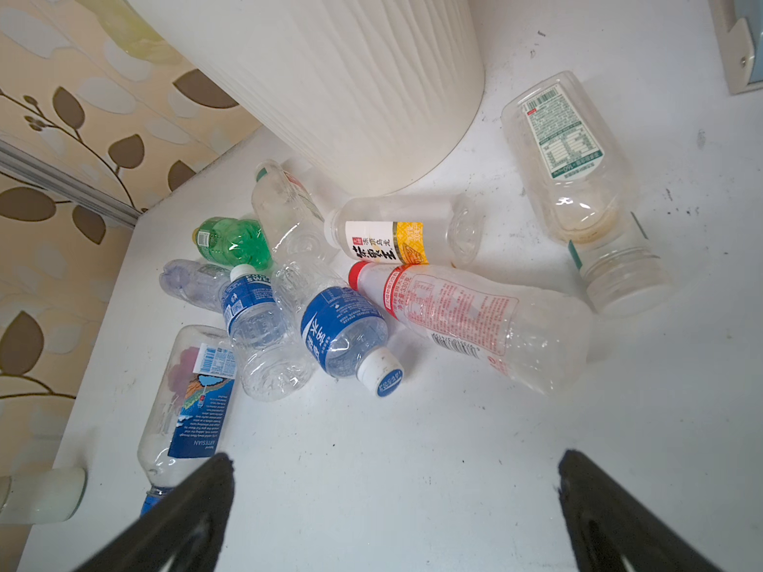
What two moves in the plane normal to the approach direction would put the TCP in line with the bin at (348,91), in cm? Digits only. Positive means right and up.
[-3.5, 9.8]

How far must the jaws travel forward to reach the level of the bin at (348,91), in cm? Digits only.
23.0

